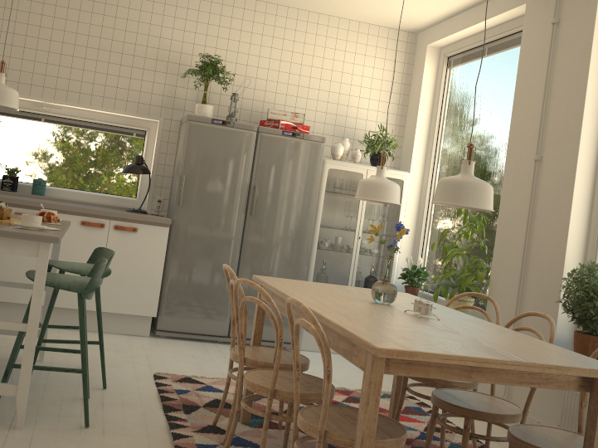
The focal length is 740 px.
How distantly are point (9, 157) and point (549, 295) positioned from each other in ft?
14.1

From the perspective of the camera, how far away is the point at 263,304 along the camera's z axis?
2905 mm

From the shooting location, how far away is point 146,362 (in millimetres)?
4889

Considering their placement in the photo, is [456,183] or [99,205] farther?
[99,205]

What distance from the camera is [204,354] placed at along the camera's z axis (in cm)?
539

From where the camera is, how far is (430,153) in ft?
21.2

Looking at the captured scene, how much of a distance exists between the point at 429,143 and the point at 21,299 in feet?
11.9

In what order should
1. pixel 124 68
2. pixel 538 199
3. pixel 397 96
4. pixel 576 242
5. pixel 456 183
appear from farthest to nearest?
pixel 397 96, pixel 124 68, pixel 538 199, pixel 576 242, pixel 456 183

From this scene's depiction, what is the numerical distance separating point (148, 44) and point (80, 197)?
1.41 metres

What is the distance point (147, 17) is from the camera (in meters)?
6.06

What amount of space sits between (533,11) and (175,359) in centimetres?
338

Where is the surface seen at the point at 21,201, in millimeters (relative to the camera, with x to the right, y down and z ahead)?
(-2034, -167, 5330)

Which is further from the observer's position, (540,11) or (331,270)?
(331,270)

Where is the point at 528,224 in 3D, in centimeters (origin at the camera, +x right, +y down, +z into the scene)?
(142, 0, 461)

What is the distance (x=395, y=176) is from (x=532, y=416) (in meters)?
2.45

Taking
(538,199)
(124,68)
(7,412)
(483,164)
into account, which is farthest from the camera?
(124,68)

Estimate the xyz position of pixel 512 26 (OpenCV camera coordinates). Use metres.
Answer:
(1.58, -1.45, 5.39)

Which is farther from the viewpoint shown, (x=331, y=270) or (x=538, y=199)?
(x=331, y=270)

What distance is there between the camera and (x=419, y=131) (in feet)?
21.4

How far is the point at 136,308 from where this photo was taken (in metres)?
5.62

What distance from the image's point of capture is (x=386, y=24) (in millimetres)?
6538

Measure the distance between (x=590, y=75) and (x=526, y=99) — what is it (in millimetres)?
622

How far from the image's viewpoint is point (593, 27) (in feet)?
14.0
